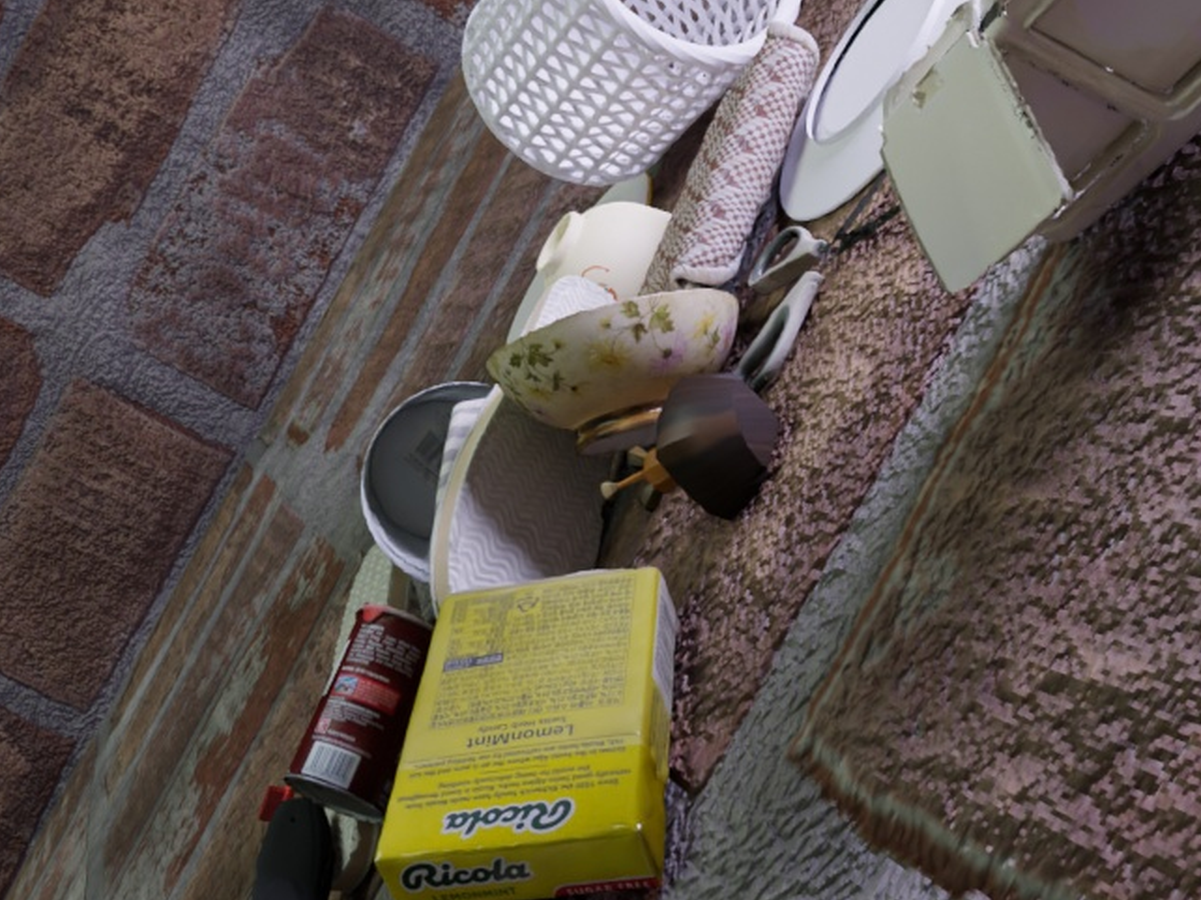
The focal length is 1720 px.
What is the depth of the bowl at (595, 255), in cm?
118.7
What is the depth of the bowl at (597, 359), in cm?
95.6
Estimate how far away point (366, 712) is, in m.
1.047
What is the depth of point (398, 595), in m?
1.160
